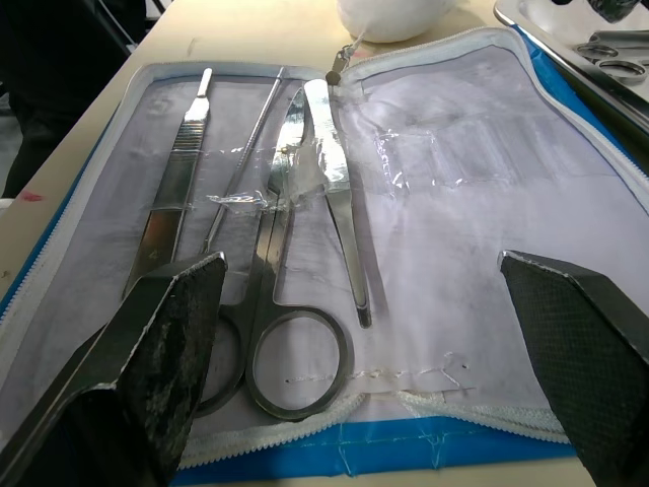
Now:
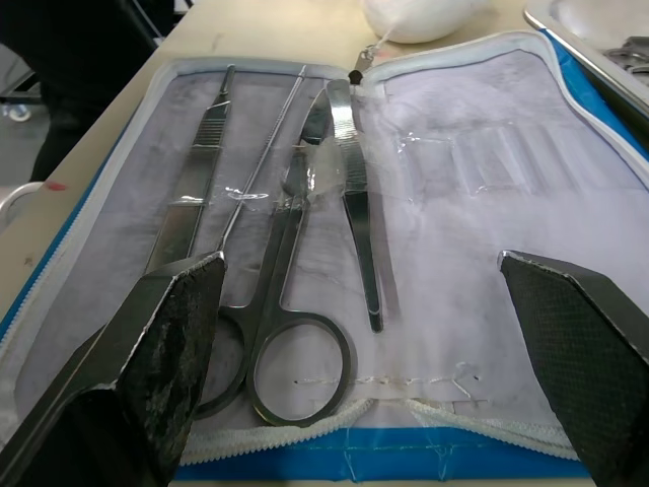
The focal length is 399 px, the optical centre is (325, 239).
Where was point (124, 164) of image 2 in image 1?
[102, 172]
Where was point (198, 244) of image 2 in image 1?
[182, 248]
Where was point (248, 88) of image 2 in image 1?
[226, 92]
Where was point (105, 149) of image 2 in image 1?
[83, 157]
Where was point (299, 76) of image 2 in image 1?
[277, 78]
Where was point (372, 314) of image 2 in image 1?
[360, 309]
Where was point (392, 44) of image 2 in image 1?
[368, 43]
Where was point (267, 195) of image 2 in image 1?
[250, 197]
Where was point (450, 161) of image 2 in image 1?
[430, 157]
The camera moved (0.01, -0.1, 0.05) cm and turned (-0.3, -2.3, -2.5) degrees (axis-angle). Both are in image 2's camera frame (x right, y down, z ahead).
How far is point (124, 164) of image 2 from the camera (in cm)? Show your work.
In image 1: (102, 172)
Lens distortion: small
Without the rotation = (102, 172) rotated by (0.3, 2.3, 2.5) degrees = (125, 162)
Parallax in y = 162 − 164 = -2 px, too small to triangulate
Depth by eye ≈ 13.6 cm
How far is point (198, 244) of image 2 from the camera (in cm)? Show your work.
In image 1: (182, 248)
Lens distortion: small
Without the rotation = (182, 248) rotated by (0.3, 2.3, 2.5) degrees = (200, 240)
Parallax in y = 240 − 244 = -4 px, too small to triangulate
Depth by eye ≈ 11.3 cm
